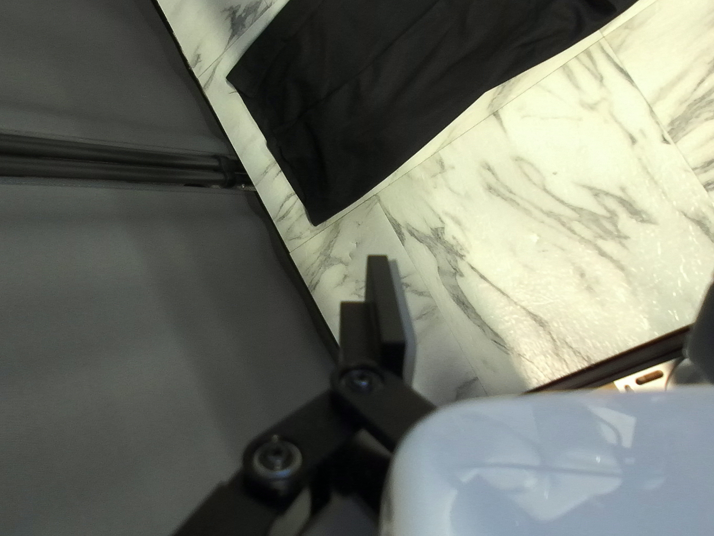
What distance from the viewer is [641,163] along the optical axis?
0.589m

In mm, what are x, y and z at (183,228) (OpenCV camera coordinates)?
(-217, -50, 659)

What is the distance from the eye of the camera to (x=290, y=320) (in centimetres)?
74.5

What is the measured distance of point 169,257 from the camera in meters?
0.613

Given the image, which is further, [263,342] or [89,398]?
[263,342]

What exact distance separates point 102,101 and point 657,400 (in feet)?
2.323

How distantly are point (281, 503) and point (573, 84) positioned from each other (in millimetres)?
625

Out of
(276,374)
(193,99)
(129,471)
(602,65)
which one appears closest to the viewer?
(129,471)

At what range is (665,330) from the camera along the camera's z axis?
593mm

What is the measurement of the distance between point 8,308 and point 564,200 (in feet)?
1.867

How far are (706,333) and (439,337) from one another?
553mm

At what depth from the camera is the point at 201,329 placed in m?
0.599

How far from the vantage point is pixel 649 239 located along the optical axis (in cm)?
59.1

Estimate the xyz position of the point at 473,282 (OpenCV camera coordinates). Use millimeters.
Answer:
(143, 18, 672)

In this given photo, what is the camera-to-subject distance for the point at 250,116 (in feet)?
2.568

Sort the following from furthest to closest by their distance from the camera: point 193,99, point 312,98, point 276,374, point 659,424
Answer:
point 193,99
point 312,98
point 276,374
point 659,424

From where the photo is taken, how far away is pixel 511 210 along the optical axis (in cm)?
64.7

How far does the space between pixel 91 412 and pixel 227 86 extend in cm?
52.8

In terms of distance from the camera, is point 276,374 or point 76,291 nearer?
point 76,291

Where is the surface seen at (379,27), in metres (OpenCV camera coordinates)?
(0.027, -0.304, 0.688)

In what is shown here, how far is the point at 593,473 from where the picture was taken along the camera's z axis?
0.067 m

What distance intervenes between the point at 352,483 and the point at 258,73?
74.3cm

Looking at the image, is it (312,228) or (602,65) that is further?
(312,228)
